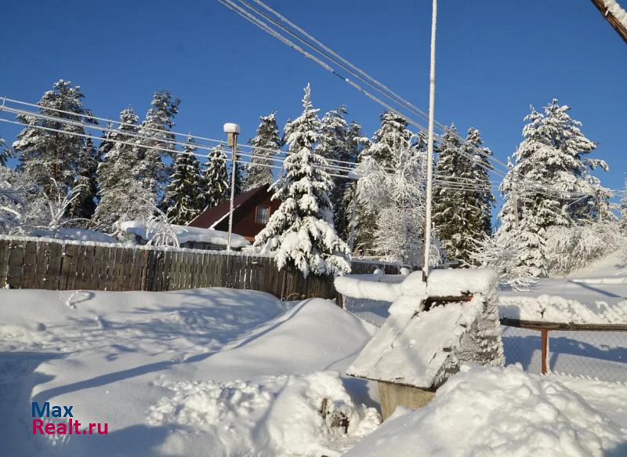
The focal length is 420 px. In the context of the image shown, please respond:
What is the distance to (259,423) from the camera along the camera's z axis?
541 cm

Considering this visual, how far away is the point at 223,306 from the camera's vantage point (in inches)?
512

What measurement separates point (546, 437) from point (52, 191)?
39871 mm

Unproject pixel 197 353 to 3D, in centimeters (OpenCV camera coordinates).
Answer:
(-221, 238, 809)

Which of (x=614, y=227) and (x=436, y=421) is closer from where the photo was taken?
(x=436, y=421)

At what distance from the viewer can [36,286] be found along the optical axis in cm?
1176

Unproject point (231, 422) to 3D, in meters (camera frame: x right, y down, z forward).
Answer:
(-1.03, 2.42, 5.30)

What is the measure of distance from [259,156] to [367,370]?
16.5m

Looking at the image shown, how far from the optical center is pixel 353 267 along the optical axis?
22.7 meters

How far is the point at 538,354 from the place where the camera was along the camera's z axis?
10.4 meters

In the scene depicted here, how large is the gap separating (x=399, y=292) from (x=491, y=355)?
1721 mm

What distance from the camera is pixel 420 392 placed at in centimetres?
530

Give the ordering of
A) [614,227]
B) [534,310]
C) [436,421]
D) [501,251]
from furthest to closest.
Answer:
[614,227]
[501,251]
[534,310]
[436,421]

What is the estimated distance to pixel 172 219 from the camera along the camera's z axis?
39406mm

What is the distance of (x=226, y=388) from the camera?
19.5 feet

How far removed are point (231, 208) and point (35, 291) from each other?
29.7 feet

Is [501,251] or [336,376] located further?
[501,251]

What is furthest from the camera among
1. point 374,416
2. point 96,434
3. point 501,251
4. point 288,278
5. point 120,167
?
point 120,167

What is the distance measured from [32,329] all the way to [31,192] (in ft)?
92.3

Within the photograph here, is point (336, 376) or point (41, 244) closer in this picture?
point (336, 376)

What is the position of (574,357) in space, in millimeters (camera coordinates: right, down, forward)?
(6410, 3181, 10406)

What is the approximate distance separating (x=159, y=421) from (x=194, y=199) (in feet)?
127

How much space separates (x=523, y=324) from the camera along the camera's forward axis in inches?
275
